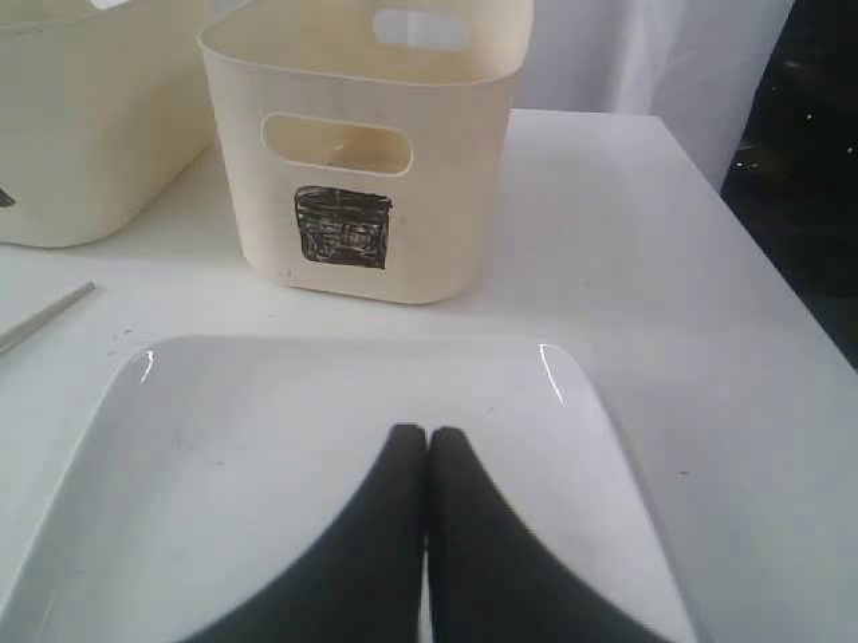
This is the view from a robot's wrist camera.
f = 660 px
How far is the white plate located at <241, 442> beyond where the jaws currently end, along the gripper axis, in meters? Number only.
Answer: 0.183
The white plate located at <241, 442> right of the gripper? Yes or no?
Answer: no
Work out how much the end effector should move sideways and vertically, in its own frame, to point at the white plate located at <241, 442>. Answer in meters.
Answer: left by 0.089; down by 0.112
